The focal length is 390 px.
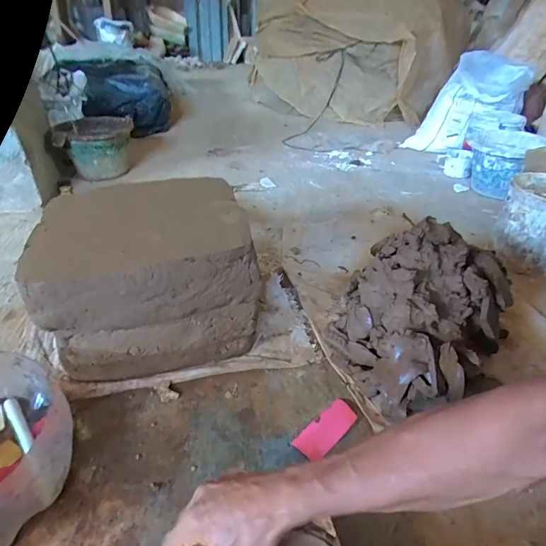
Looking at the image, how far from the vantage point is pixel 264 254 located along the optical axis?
0.936 m

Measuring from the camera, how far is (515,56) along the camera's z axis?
144.5cm

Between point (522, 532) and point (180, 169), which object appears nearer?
point (522, 532)

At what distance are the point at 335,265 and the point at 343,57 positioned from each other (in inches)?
56.40

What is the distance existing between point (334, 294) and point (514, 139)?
909 mm

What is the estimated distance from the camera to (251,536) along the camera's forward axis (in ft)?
1.143

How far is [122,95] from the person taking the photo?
1616 mm

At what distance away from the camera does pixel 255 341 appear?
0.710 meters

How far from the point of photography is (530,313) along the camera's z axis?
765 millimetres

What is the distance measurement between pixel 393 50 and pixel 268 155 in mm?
940

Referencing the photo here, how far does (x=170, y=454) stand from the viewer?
54.5 centimetres

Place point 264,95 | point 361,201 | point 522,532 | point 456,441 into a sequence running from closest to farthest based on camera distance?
point 456,441
point 522,532
point 361,201
point 264,95

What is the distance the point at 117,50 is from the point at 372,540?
2.697m

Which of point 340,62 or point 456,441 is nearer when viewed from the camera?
point 456,441

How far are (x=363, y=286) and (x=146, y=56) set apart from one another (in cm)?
227.4

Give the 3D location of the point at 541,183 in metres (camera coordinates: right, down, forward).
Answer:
(0.622, -0.207, 0.911)

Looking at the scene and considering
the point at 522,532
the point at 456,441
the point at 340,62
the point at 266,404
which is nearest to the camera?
the point at 456,441

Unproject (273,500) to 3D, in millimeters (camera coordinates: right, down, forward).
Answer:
(0, 205, 354)

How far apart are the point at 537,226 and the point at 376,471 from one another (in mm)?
715

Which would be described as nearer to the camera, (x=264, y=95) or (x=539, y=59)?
(x=539, y=59)

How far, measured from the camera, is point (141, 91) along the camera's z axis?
1.623 metres

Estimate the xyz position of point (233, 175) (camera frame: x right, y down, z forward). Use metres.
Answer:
(-0.138, -0.342, 1.381)

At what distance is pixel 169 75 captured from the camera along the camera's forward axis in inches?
91.90
